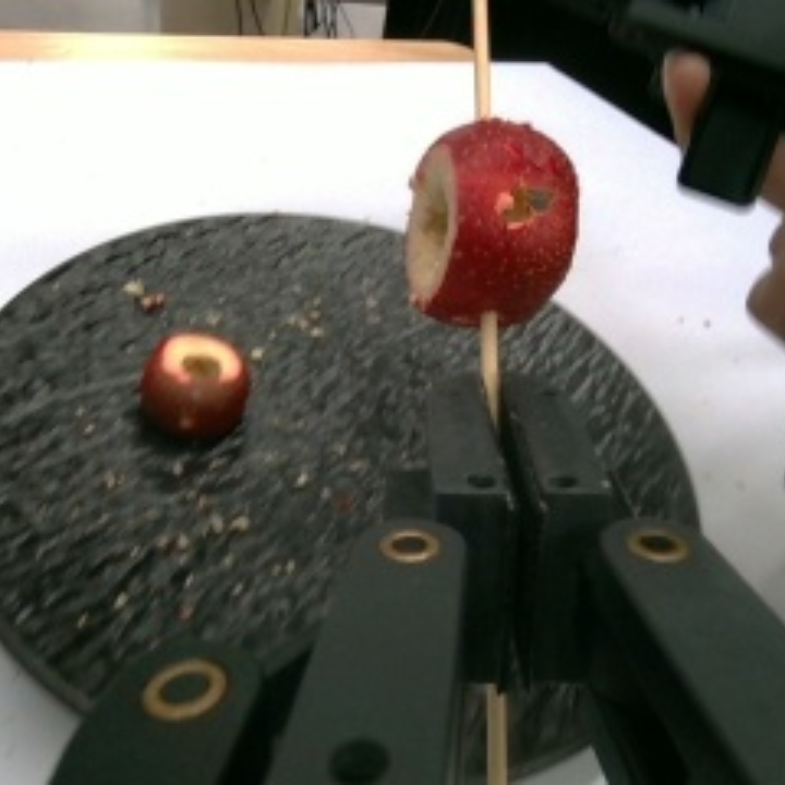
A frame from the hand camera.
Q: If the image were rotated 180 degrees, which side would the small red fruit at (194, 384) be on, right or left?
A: Right
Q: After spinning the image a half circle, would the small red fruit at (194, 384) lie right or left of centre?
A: Right
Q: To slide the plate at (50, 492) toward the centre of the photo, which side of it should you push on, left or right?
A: Left
